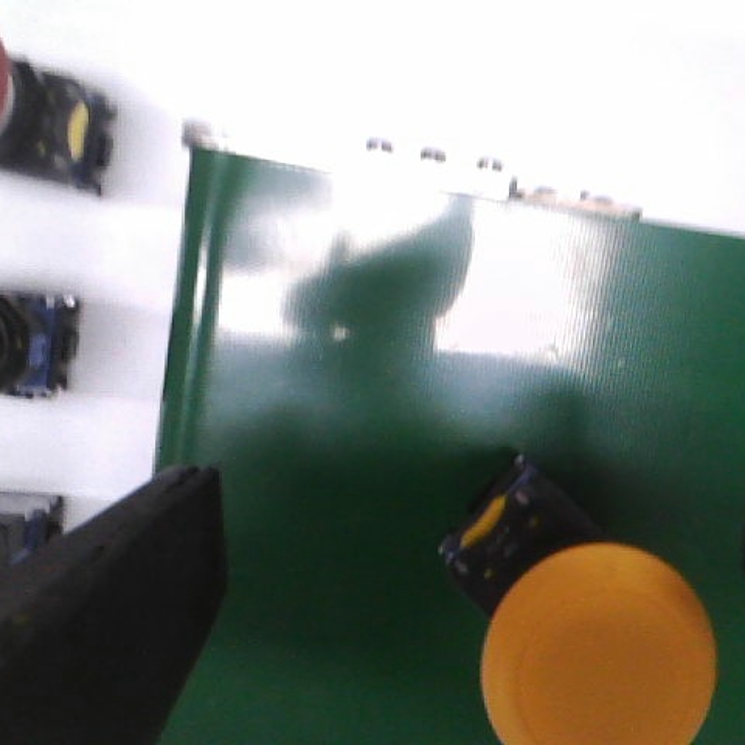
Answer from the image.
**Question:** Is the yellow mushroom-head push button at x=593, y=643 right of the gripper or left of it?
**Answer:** Right

